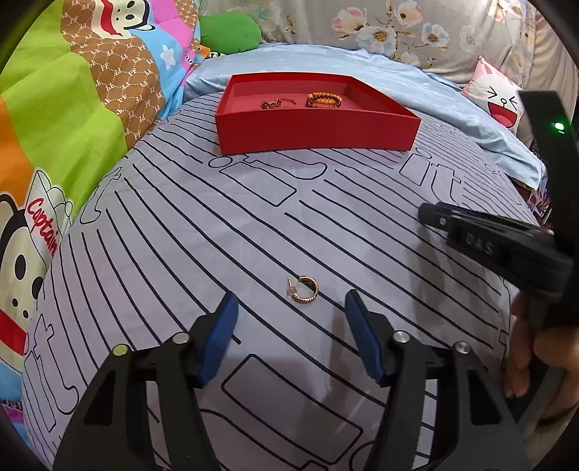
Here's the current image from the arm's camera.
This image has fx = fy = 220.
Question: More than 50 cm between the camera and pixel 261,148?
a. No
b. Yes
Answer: a

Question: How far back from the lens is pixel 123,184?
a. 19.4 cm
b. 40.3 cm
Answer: a

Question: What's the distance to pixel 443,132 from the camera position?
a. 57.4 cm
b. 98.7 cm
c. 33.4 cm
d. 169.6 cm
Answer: c

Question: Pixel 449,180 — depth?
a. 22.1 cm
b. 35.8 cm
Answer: a

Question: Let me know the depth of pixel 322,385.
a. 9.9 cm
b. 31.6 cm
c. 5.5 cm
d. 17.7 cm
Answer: a

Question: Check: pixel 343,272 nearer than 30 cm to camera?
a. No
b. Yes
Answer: b

